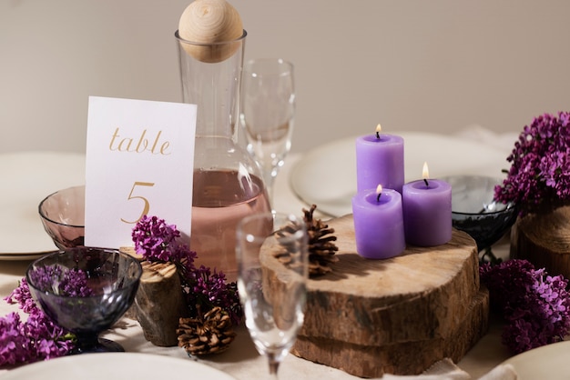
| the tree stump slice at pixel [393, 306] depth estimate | 1.12 m |
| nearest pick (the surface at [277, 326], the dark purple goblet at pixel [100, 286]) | the surface at [277, 326] |
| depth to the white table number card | 1.26 m |
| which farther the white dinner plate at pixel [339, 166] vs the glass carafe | the white dinner plate |
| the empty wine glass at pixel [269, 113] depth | 1.31 m |
